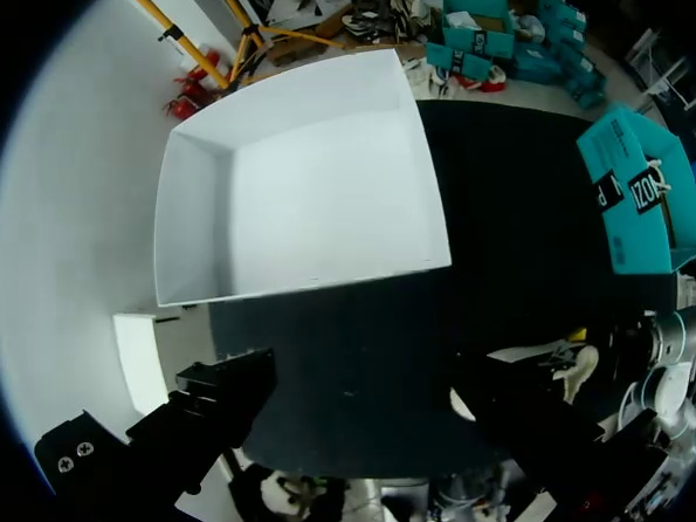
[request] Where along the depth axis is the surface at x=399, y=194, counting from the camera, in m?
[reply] 0.357 m.
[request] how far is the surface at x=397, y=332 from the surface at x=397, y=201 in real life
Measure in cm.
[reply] 19.3 cm.
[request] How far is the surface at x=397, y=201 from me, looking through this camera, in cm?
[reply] 35.7 cm.
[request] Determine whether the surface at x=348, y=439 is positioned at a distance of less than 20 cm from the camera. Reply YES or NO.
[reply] NO.
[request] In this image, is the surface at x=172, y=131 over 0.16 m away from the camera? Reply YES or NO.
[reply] YES.
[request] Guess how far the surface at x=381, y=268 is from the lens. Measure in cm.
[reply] 35.4 cm.
